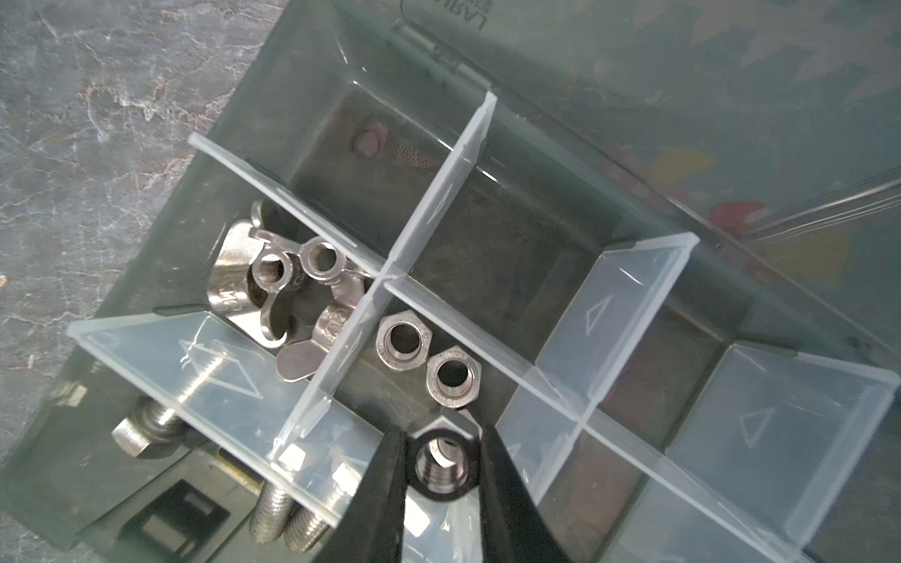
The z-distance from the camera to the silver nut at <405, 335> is 14.8 cm.
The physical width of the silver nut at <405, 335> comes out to 2.5 cm.
